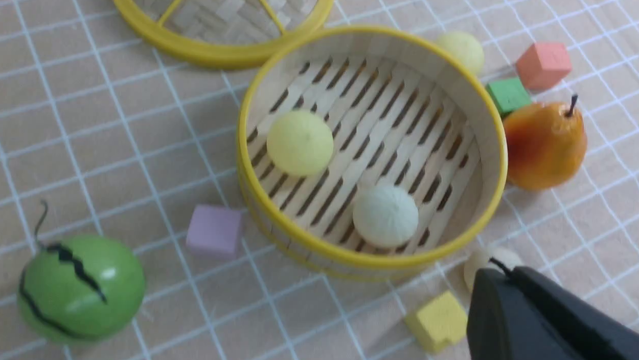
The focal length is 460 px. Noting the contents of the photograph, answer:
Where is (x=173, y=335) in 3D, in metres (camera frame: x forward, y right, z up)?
(0.349, -0.110, -0.117)

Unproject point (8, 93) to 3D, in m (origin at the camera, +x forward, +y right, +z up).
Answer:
(0.400, -0.266, 0.074)

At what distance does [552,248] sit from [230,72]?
0.346 metres

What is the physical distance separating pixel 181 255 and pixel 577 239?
0.363 m

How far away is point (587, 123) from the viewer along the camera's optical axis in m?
0.499

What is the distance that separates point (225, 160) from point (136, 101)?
3.78 inches

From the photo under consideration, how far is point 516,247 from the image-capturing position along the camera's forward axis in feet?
1.397

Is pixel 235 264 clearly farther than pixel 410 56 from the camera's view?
No

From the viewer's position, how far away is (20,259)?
352 mm

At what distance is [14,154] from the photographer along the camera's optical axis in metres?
0.382

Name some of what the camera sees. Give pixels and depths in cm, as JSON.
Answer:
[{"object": "green cube", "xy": [508, 94], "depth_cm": 44.5}]

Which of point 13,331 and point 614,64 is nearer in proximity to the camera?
point 13,331

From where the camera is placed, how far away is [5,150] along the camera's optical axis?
0.382m

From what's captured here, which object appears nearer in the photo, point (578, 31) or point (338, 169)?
point (338, 169)

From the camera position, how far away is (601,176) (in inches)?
18.69

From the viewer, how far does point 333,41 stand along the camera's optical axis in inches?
16.04

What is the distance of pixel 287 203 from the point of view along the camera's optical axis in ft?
1.224

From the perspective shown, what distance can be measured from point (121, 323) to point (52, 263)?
0.058 metres
